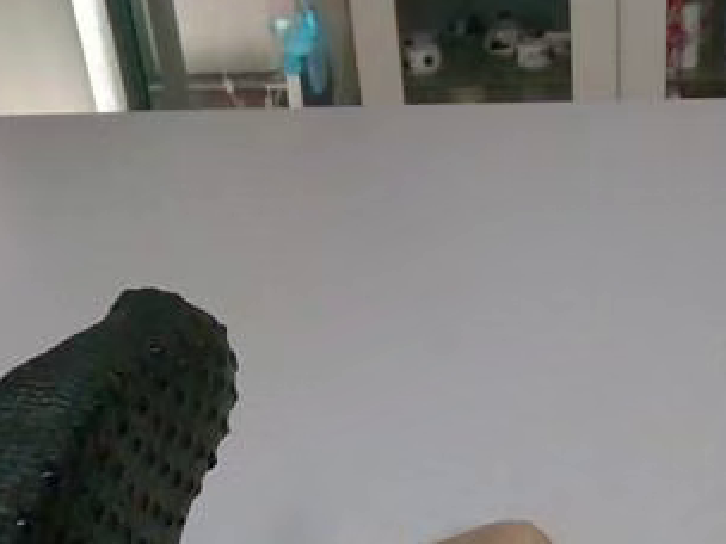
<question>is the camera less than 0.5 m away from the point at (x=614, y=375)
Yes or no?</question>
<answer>yes</answer>
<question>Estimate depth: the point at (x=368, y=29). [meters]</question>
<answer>Roughly 1.140 m.</answer>
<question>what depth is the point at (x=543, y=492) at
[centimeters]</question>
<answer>The camera is 29.5 cm from the point at (x=543, y=492).</answer>
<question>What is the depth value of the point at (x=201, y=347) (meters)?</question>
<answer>About 0.099 m from the camera.</answer>
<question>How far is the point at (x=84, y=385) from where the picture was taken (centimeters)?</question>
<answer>Looks like 8.1 cm.</answer>
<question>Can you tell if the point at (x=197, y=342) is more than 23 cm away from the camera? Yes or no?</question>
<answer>no</answer>
